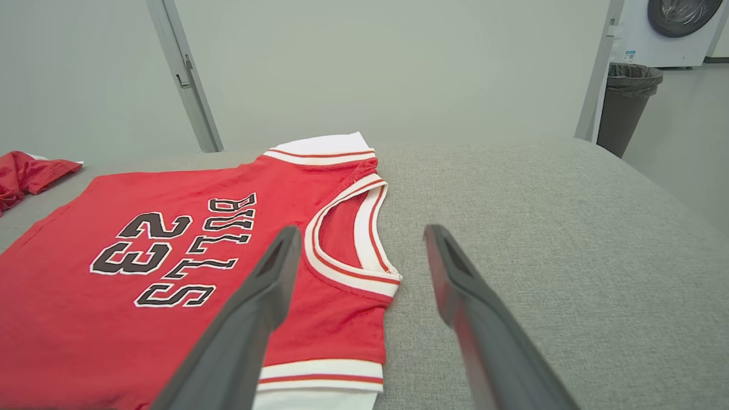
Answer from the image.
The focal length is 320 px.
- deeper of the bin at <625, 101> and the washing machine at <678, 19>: The washing machine.
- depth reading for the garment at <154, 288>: 26.6 cm.
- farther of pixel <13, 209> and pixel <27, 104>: Pixel <27, 104>.
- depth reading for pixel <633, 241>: 28.5 cm.
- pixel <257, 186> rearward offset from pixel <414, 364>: 15.5 cm.
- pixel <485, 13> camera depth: 64.7 cm.
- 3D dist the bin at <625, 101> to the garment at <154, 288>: 125.9 cm.
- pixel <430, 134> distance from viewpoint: 79.6 cm.
